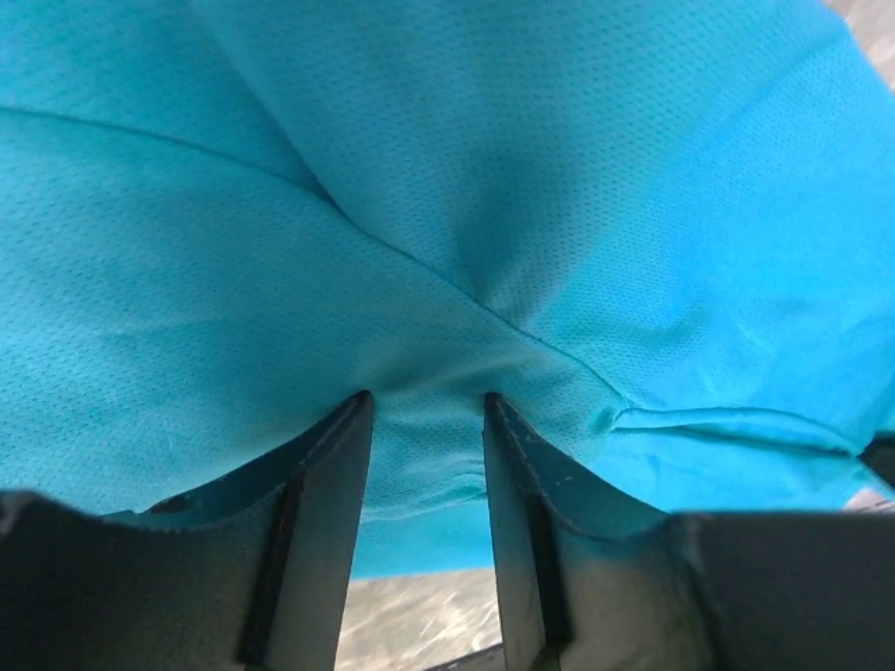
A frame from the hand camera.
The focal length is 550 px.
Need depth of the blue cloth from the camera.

approx. 147 millimetres

